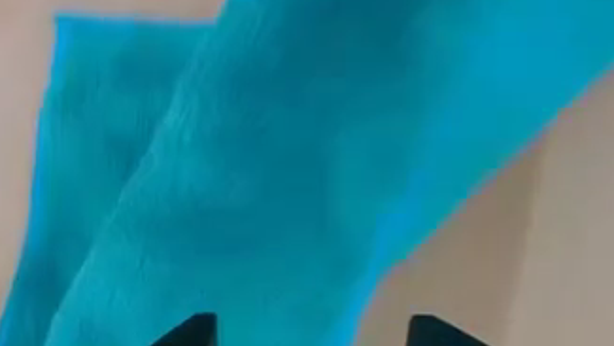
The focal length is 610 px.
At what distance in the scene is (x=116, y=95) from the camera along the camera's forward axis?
245mm

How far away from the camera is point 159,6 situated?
0.265m

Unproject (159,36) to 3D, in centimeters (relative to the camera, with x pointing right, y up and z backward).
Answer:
(-6.1, 5.6, -25.5)

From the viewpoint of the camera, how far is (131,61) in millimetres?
251

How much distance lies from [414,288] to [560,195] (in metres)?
0.067

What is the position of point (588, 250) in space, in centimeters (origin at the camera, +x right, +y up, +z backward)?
(10.4, -2.9, -23.4)

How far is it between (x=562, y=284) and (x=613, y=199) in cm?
4.0

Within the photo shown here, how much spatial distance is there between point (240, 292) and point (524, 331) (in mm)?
105

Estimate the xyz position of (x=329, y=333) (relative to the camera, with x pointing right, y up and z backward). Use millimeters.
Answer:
(8, -57, -212)

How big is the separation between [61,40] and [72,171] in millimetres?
61

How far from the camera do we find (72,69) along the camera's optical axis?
25.0 cm

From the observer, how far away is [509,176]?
0.243 metres

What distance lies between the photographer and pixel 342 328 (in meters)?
0.214

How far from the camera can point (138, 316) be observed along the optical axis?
19.3 cm

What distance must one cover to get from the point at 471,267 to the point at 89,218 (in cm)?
14.5

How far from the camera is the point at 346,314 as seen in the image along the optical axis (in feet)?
0.706

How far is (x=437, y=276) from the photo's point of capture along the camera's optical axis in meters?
0.229
